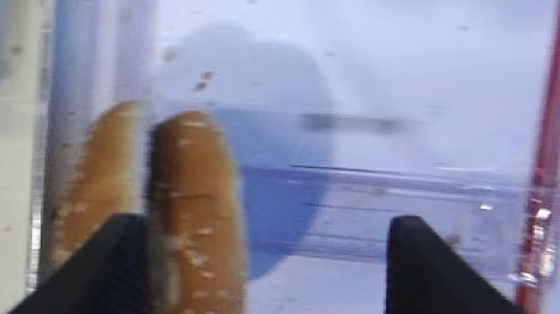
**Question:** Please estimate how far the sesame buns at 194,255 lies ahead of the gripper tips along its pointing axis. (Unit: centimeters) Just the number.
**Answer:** 6.9

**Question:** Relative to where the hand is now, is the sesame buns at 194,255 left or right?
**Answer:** left

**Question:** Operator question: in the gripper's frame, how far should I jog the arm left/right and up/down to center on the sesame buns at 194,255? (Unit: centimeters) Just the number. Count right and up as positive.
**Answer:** -2.1, -4.7

